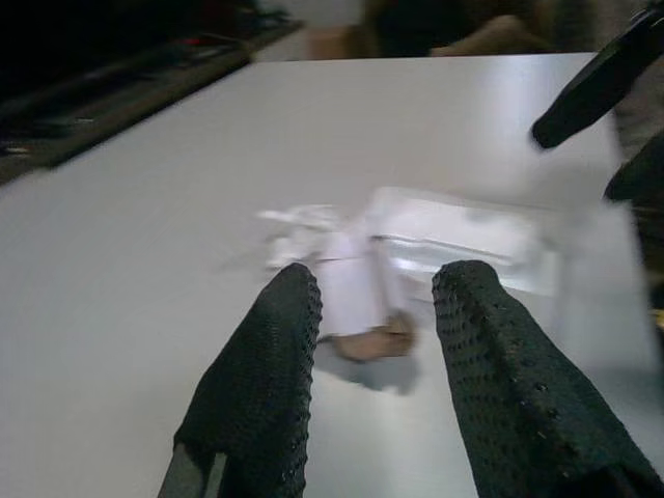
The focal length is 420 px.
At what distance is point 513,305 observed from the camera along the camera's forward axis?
0.075 metres

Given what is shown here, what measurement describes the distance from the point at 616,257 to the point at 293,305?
31.8 centimetres

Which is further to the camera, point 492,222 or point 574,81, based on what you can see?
point 492,222

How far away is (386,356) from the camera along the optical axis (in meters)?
0.273

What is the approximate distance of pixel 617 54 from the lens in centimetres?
21.1

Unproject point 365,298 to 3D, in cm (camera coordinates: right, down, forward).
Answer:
(1.9, 3.1, 26.7)

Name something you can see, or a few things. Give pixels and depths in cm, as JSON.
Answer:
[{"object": "carton", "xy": [358, 301], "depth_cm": 26.6}]

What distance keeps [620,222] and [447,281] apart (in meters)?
0.324

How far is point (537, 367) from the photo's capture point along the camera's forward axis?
61 mm

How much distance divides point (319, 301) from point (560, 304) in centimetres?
24.6

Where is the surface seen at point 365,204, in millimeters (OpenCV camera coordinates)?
(29, -43, 412)

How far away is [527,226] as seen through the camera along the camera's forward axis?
0.323 metres

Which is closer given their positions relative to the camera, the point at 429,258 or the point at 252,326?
the point at 252,326

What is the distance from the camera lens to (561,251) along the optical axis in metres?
0.324

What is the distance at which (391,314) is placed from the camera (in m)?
0.256

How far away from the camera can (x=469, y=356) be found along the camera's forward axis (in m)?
0.077

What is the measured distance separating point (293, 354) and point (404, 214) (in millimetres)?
287
